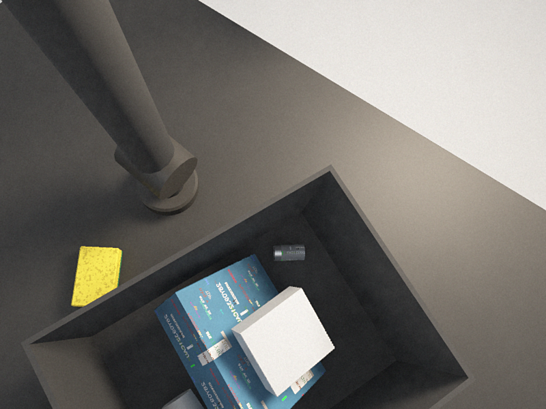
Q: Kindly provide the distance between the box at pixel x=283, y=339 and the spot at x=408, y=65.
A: Roughly 153.1 centimeters.
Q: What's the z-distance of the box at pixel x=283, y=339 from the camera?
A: Roughly 53.2 centimeters from the viewpoint.
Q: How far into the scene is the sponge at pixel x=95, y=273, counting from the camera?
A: Roughly 65.9 centimeters from the viewpoint.
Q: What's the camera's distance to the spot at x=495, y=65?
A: About 180.3 centimeters.
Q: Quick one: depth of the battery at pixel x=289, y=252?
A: 69.7 centimeters or so.
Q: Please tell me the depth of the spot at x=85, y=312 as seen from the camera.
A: It's about 46.7 centimeters away.
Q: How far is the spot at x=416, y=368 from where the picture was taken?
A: It's roughly 60.9 centimeters from the lens.
